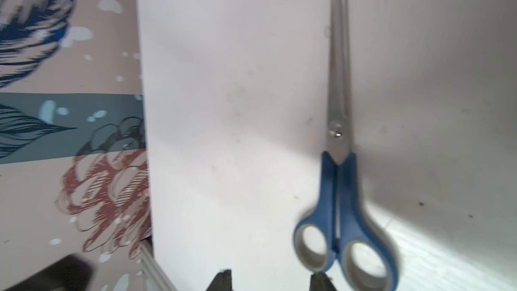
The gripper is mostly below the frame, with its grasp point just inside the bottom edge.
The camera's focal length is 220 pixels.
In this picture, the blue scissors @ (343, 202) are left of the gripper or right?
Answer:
right
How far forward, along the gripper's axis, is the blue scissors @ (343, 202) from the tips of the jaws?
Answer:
0.03 m
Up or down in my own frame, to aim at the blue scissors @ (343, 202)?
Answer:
up
